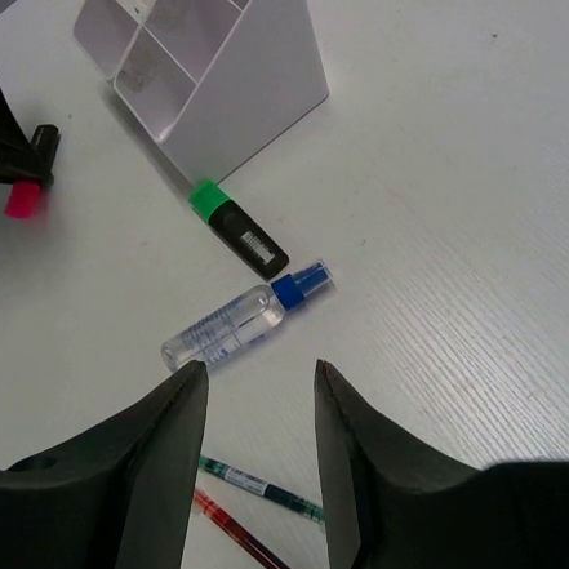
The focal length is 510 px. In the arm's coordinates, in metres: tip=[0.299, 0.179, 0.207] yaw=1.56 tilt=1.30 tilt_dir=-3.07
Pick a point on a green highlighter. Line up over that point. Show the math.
Green highlighter: at (236, 229)
Spot straight below the gripper: (359, 458)
Offset right in the picture ≈ -0.082 m
Offset up in the picture ≈ 0.172 m
Picture right, in the arm's axes = (cos(yaw), sin(yaw)) = (cos(1.56), sin(1.56)) = (0.011, 1.000)
Picture up, in the arm's axes = (-sin(yaw), cos(yaw)) = (-1.000, 0.011)
Move = offset right * picture right + offset up * picture up = -0.082 * (0.011, 1.000) + 0.172 * (-1.000, 0.011) = (-0.173, -0.080) m
Target = tip + move = (0.299, 0.179) + (-0.173, -0.080) = (0.126, 0.099) m
Length of the move = sqrt((-0.173)^2 + (-0.080)^2) = 0.191 m
Already lined up (within 0.02 m)? 0.191 >= 0.02, so no
